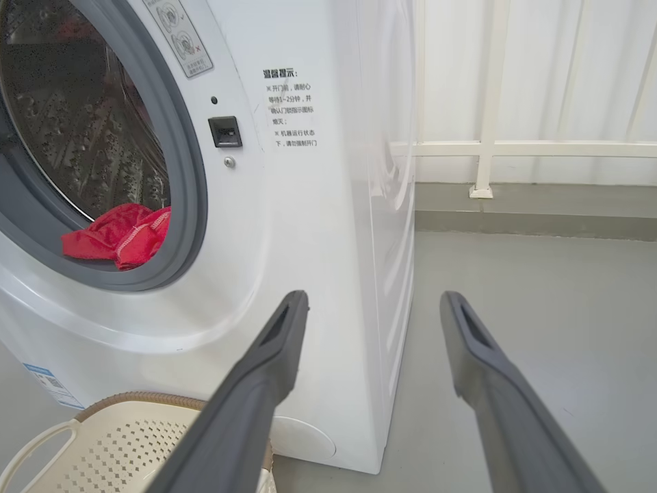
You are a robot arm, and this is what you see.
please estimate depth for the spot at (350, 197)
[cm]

I'd say 24.2 cm.

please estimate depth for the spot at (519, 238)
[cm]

I'd say 97.3 cm.

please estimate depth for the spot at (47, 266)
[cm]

I'd say 42.4 cm.

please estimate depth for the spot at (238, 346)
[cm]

I'd say 36.5 cm.

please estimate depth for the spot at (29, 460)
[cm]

I'd say 55.5 cm.

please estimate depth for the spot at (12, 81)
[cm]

I'd say 43.6 cm.

